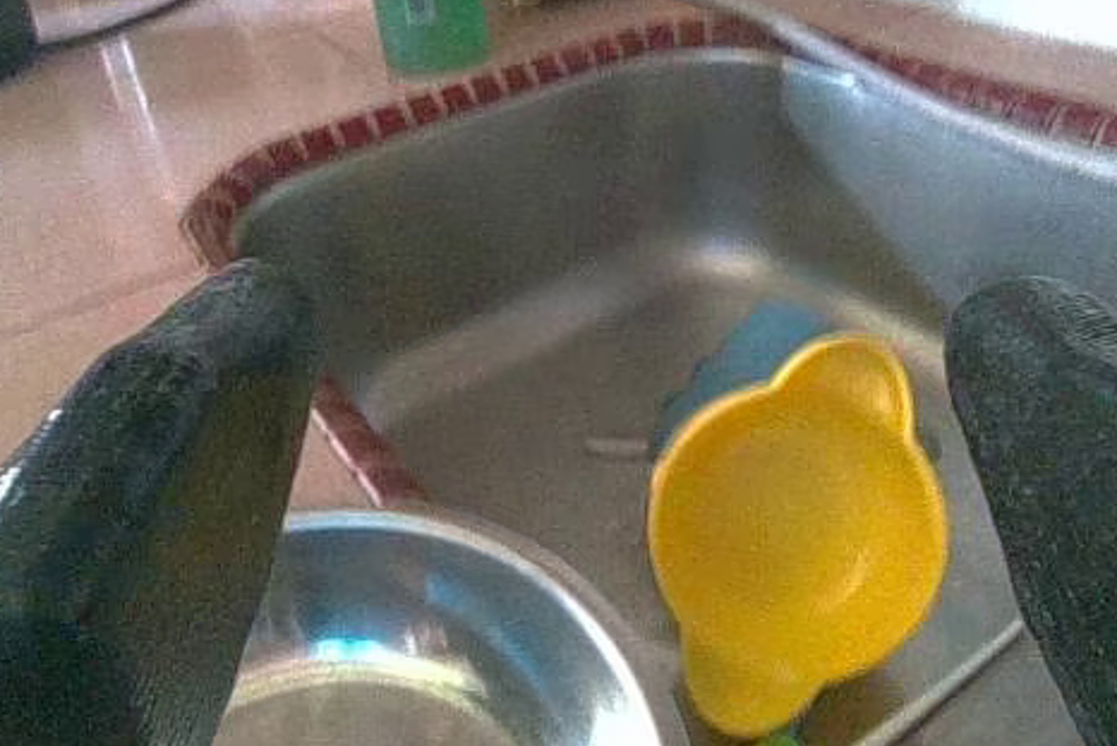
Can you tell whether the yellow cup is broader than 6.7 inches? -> nope
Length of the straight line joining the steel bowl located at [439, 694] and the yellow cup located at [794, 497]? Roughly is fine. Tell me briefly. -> It comes to 8 inches.
